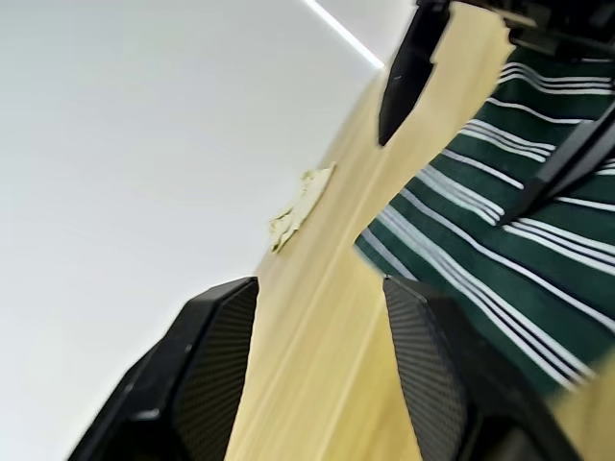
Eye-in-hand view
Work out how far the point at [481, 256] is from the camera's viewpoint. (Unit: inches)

6.1 in

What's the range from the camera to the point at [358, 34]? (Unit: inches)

31.9 in

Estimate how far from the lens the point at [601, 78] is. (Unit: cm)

13.8 cm

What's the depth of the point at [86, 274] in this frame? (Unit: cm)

56.2 cm

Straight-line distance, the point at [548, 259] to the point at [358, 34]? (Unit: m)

0.915 m

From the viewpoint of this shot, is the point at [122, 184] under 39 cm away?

no

